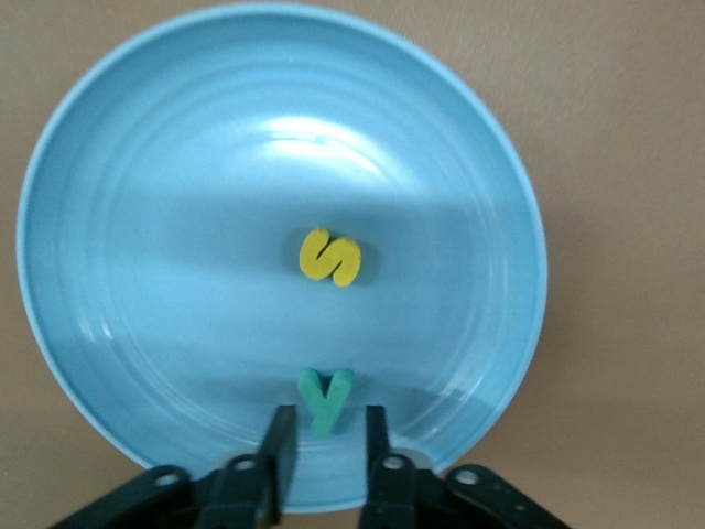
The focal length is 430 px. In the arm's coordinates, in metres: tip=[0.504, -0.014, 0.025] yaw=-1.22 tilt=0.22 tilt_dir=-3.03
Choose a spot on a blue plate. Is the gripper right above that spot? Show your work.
Blue plate: at (243, 127)
Going straight down, the gripper lands at: (334, 396)
Offset right in the picture: about -0.031 m
Offset up in the picture: about 0.113 m
Picture right, in the arm's axes = (cos(yaw), sin(yaw)) = (cos(-1.22), sin(-1.22)) = (0.344, -0.939)
Picture up, in the arm's axes = (-sin(yaw), cos(yaw)) = (0.939, 0.344)
Move = offset right * picture right + offset up * picture up = -0.031 * (0.344, -0.939) + 0.113 * (0.939, 0.344) = (0.095, 0.068) m
Goal = tip + move = (0.504, -0.014) + (0.095, 0.068) = (0.599, 0.054) m
Distance to move = sqrt(0.095^2 + 0.068^2) = 0.117 m
Lined up (within 0.02 m)? 0.117 >= 0.02, so no
